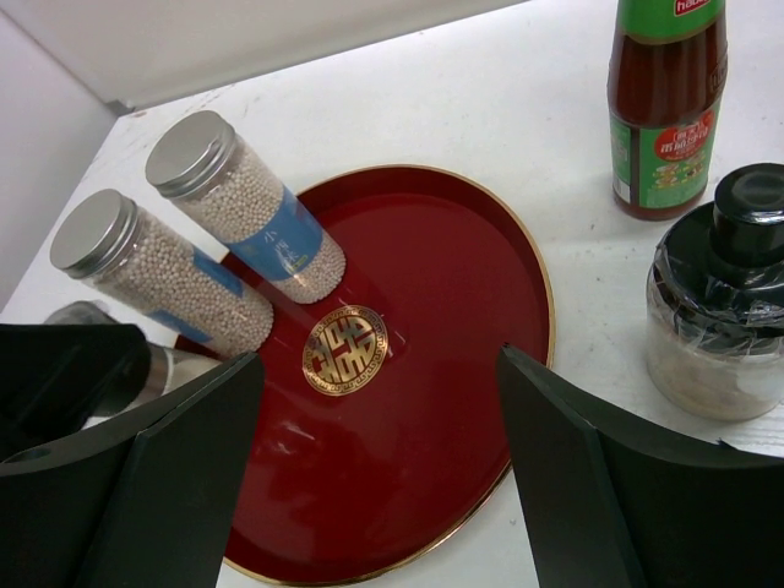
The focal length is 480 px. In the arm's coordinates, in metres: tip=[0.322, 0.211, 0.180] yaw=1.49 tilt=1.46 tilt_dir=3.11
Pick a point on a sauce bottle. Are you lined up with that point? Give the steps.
Sauce bottle: pixel (668, 64)
Where the gripper would land, going straight down: (499, 468)
Error right in the image ≈ 0.121 m
Error up in the image ≈ 0.135 m
Image right, in the arm's axes = (cos(yaw), sin(yaw)) = (cos(1.49), sin(1.49)) = (0.081, 0.997)
Image up, in the arm's axes = (-sin(yaw), cos(yaw)) = (-0.997, 0.081)
Move = error right × image right + error up × image up = 0.121 × (0.081, 0.997) + 0.135 × (-0.997, 0.081) = (-0.125, 0.132) m
Target = tip + move = (0.322, 0.211) + (-0.125, 0.132) = (0.197, 0.343) m
Distance to move = √((-0.125)² + 0.132²) = 0.182 m
Lined up (within 0.02 m)? 0.182 ≥ 0.02, so no
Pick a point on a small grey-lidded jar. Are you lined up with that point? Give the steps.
Small grey-lidded jar: pixel (202, 165)
Where the gripper would land, going straight down: (499, 468)
Error right in the image ≈ -0.111 m
Error up in the image ≈ 0.143 m
Image right, in the arm's axes = (cos(yaw), sin(yaw)) = (cos(1.49), sin(1.49)) = (0.081, 0.997)
Image up, in the arm's axes = (-sin(yaw), cos(yaw)) = (-0.997, 0.081)
Move = error right × image right + error up × image up = -0.111 × (0.081, 0.997) + 0.143 × (-0.997, 0.081) = (-0.152, -0.099) m
Target = tip + move = (0.322, 0.211) + (-0.152, -0.099) = (0.170, 0.112) m
Distance to move = √((-0.152)² + (-0.099)²) = 0.181 m
Lined up (within 0.02 m)? 0.181 ≥ 0.02, so no
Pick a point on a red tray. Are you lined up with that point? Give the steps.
Red tray: pixel (363, 477)
Where the gripper would land, going straight down: (499, 468)
Error right in the image ≈ -0.087 m
Error up in the image ≈ 0.005 m
Image right, in the arm's axes = (cos(yaw), sin(yaw)) = (cos(1.49), sin(1.49)) = (0.081, 0.997)
Image up, in the arm's axes = (-sin(yaw), cos(yaw)) = (-0.997, 0.081)
Move = error right × image right + error up × image up = -0.087 × (0.081, 0.997) + 0.005 × (-0.997, 0.081) = (-0.012, -0.086) m
Target = tip + move = (0.322, 0.211) + (-0.012, -0.086) = (0.310, 0.125) m
Distance to move = √((-0.012)² + (-0.086)²) = 0.087 m
Lined up (within 0.02 m)? 0.087 ≥ 0.02, so no
